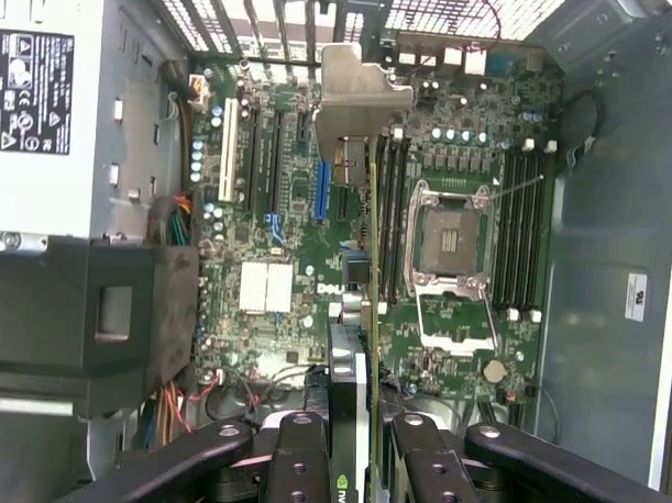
Query: Distance from camera: which is greater, the motherboard @ column 275, row 204 or the point at column 91, row 427?
Result: motherboard @ column 275, row 204
Query: In this photo, does the point at column 487, row 403 lie less than 0.7 m from the point the shot was taken from?
Result: yes
Query: Is the point at column 546, row 468 more remote from the camera than the point at column 579, row 387?
Result: no
Query: How far is the open processor socket @ column 451, row 244 from me, looking through this camera in meters? Roughly is fine. Just the number.
Result: 0.38
Query: Taking depth into account, what's the distance between the motherboard @ column 275, row 204 and the open processor socket @ column 451, row 244 in meters? Roughly is fine. Just the number.
Result: 0.16
